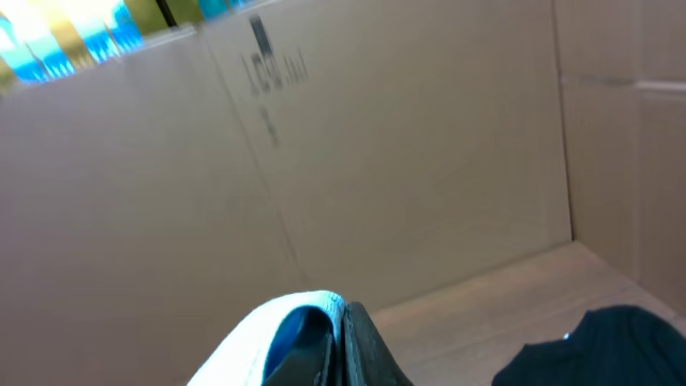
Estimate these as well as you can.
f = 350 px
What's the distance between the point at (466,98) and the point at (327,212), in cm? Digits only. 37.4
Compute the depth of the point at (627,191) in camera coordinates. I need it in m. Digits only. 0.649
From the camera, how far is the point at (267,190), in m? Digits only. 0.718
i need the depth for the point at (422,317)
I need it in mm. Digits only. 817
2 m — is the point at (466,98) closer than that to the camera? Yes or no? yes
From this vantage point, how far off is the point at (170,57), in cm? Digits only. 59.6
